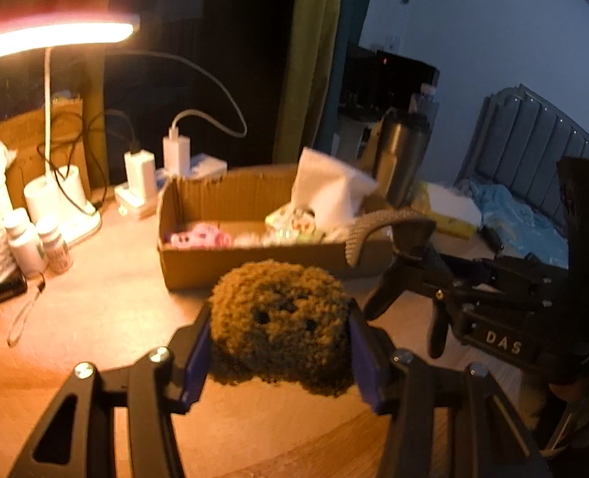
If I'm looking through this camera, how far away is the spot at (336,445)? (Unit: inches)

The camera is 6.3 inches from the spot at (336,445).

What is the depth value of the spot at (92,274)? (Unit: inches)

That's 9.3 inches.

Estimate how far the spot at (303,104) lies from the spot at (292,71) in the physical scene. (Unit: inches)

Close to 5.2 inches.

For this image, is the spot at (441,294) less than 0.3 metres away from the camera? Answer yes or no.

yes

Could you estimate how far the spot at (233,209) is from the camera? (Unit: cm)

It's 33.8 centimetres away.

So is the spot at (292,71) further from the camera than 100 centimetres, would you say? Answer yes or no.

no

